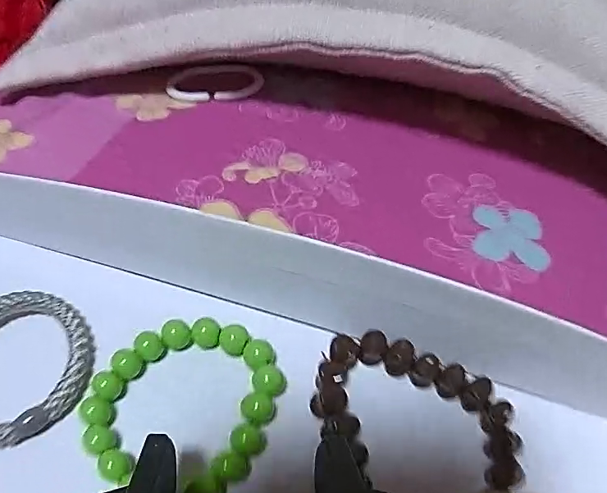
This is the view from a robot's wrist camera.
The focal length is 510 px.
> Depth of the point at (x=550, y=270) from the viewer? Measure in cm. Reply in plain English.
About 19.1 centimeters from the camera.
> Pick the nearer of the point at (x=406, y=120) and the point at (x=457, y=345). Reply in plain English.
That would be the point at (x=457, y=345).
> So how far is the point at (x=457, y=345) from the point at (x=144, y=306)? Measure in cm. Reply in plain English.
Estimated: 10.5 centimeters.
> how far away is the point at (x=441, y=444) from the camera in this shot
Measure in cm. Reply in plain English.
The point at (x=441, y=444) sits about 13.9 centimeters away.
